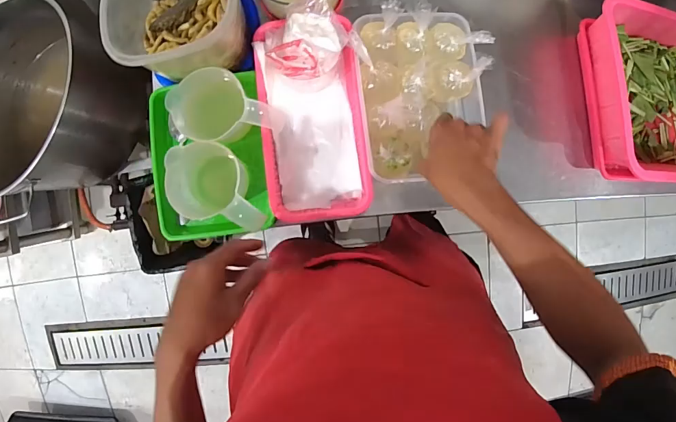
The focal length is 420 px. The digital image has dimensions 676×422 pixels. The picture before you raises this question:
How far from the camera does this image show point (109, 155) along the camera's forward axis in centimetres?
89.3

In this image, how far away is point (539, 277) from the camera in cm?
38.6

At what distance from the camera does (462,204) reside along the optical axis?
1.410ft

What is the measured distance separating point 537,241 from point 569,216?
138.6 cm

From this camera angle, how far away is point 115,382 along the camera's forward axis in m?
1.56

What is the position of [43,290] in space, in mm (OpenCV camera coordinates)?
(-1316, 309, 1519)

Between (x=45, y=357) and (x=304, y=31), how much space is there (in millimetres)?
1913

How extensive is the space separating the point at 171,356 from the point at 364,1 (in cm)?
56.7

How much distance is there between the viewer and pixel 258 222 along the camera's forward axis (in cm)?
54.3

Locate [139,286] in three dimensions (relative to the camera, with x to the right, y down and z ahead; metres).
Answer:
(-0.767, 0.274, 1.479)

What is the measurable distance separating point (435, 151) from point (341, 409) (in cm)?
31.6

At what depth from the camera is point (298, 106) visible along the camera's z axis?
23.42 inches

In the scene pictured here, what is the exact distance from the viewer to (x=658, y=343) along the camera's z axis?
1.59 metres

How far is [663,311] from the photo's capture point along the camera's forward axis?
1598 millimetres

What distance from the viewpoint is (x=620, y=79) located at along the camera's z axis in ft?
1.63

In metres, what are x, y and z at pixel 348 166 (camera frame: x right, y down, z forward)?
(0.014, -0.064, 0.606)

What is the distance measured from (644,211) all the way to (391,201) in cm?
154.7
